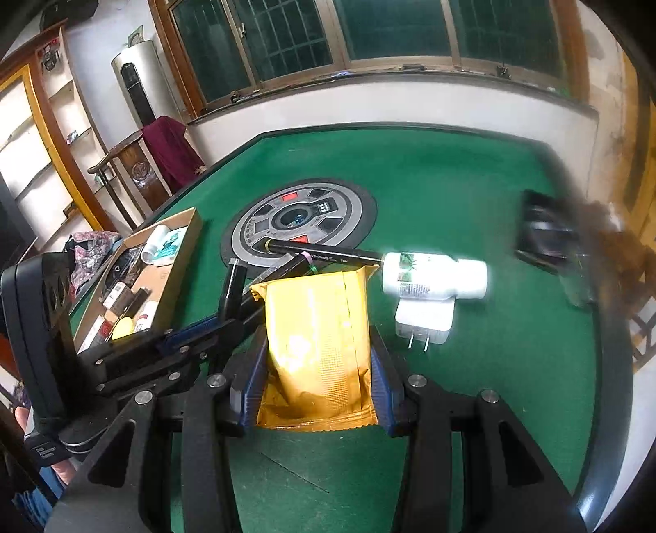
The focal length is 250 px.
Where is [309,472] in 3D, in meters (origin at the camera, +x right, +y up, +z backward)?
(-0.004, -0.141, -0.134)

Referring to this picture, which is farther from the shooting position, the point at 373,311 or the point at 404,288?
the point at 373,311

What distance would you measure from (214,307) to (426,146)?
1.533 feet

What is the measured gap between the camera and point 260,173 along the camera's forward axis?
51.0 centimetres

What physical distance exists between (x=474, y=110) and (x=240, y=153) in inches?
40.85

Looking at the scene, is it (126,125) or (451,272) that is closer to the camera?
(451,272)

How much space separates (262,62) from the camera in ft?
4.099

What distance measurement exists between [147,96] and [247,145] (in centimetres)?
130.8

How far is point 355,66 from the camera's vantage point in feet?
3.335

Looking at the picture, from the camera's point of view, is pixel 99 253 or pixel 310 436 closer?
pixel 310 436

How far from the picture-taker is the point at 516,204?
0.257 meters

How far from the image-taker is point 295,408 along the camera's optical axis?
9.6cm

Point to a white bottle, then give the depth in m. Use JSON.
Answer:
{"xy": [434, 274], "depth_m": 0.161}

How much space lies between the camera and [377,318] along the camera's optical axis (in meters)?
0.209

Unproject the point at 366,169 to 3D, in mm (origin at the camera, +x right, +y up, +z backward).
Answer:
(87, 172, -402)

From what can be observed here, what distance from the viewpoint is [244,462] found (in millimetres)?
146

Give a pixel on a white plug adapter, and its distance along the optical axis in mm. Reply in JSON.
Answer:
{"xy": [424, 320], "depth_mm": 171}

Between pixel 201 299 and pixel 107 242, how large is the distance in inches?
65.25

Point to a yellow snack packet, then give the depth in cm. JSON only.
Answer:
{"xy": [317, 340], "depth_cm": 10.1}

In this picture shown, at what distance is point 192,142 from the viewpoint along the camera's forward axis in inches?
69.56
